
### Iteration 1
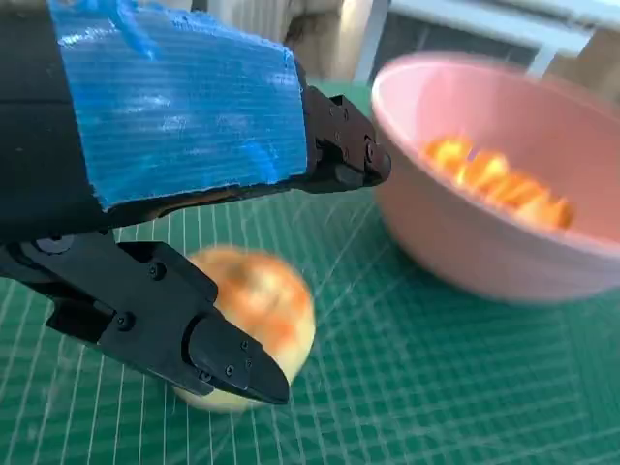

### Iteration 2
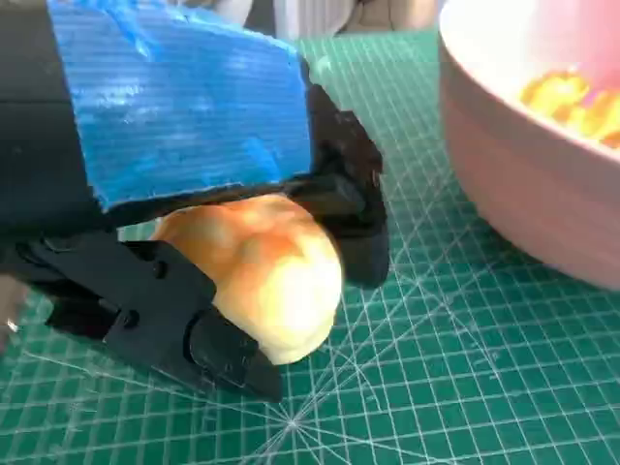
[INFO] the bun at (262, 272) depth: 10.6 cm
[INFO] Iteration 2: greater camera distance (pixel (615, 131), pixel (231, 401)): pixel (615, 131)
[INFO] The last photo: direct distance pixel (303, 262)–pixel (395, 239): 11.7 cm
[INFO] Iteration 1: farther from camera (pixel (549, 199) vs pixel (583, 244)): pixel (549, 199)
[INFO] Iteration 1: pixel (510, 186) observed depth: 26.1 cm
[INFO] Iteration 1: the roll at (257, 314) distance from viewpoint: 15.5 cm
